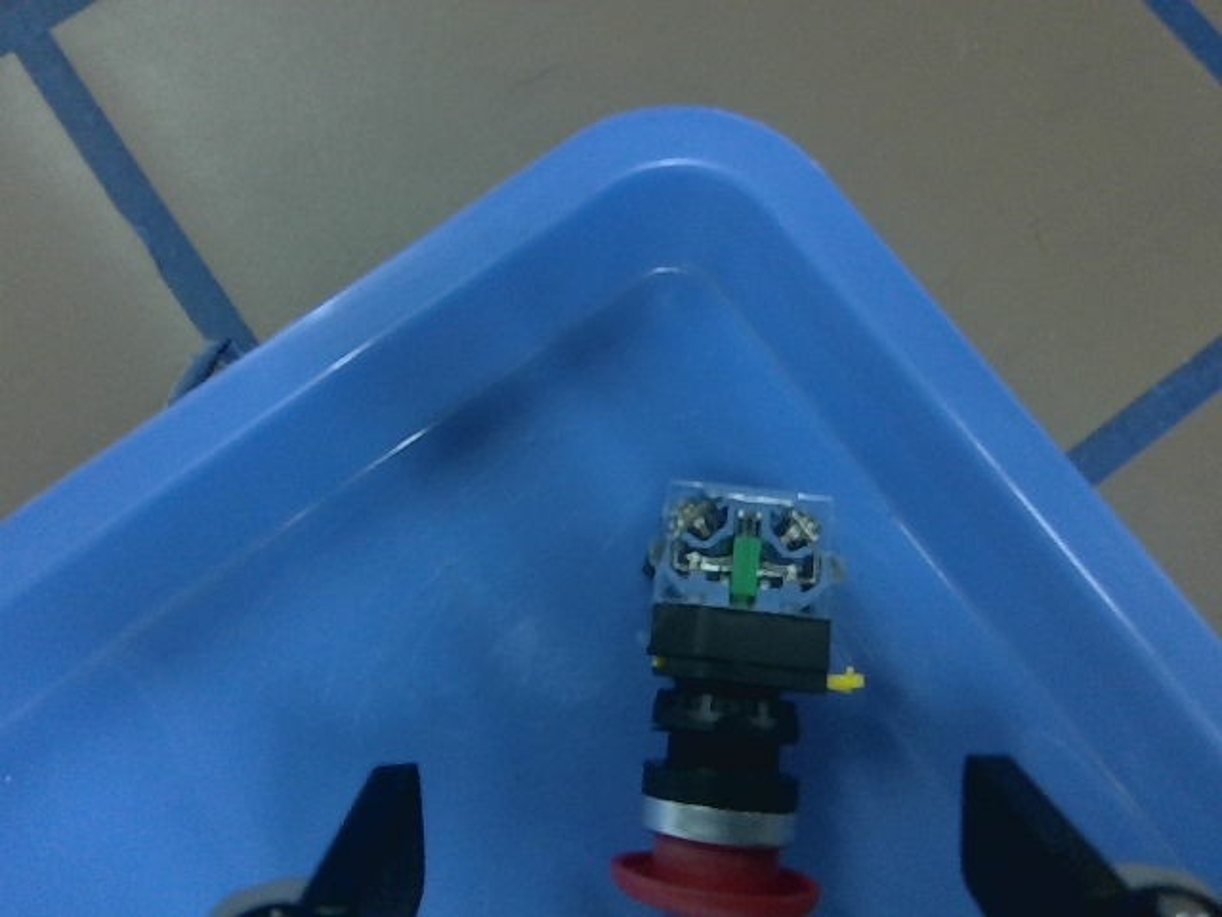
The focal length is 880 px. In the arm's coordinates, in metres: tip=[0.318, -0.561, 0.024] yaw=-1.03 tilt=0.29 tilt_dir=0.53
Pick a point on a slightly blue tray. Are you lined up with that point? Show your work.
Slightly blue tray: at (363, 554)
Spot straight below the gripper: (684, 778)
Gap right in the image ≈ -0.067 m
Gap up in the image ≈ 0.042 m
Image right, in the arm's axes = (cos(yaw), sin(yaw)) = (cos(-1.03), sin(-1.03)) = (0.515, -0.857)
Image up, in the arm's axes = (-sin(yaw), cos(yaw)) = (0.857, 0.515)
Move = gap right × image right + gap up × image up = -0.067 × (0.515, -0.857) + 0.042 × (0.857, 0.515) = (0.001, 0.079) m
Goal = tip + move = (0.318, -0.561) + (0.001, 0.079) = (0.319, -0.482) m
Length of the move = √(0.001² + 0.079²) = 0.079 m
Lined up (within 0.02 m)? 0.079 ≥ 0.02, so no
